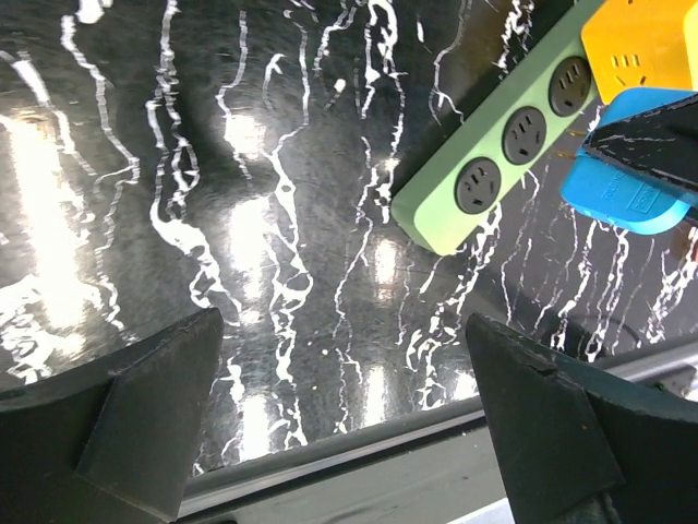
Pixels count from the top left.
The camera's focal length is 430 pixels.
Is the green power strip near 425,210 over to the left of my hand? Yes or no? No.
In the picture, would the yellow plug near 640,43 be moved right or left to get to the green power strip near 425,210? Left.
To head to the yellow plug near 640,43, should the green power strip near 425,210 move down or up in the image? Up.
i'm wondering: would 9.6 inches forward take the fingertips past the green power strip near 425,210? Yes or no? Yes.
